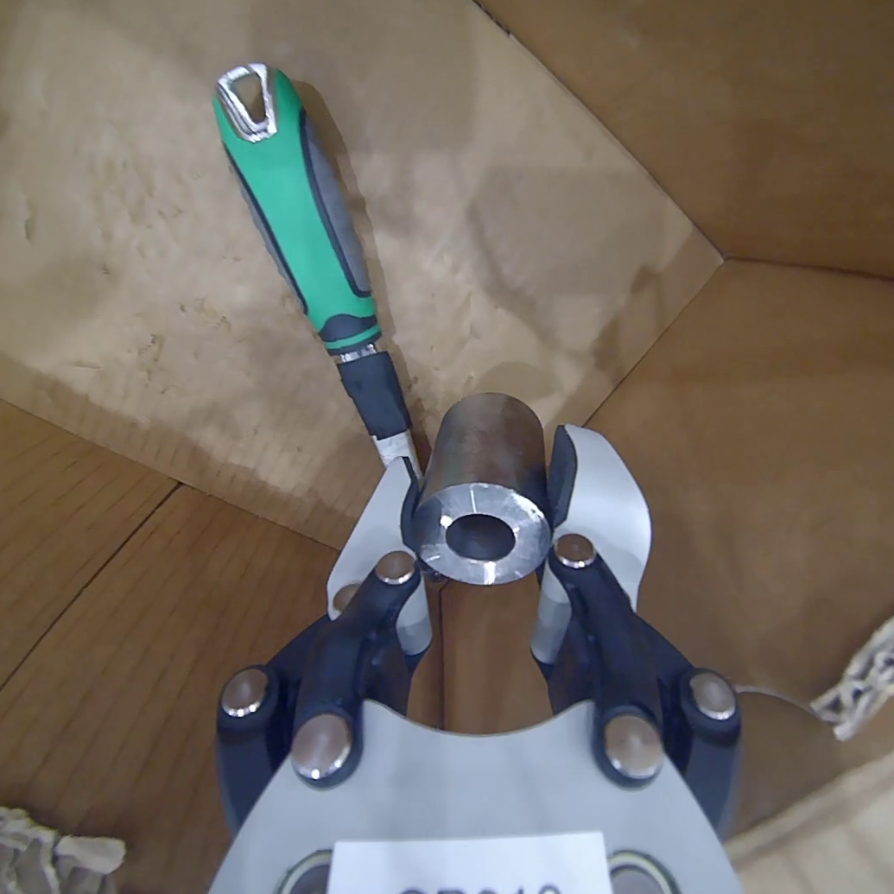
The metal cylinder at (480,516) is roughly 1.2 inches across.
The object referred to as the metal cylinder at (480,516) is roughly 2.1 inches long.
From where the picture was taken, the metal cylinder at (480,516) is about 4.2 inches away.
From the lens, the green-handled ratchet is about 5.0 inches away.
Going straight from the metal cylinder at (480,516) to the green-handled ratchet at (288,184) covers 4.7 inches.
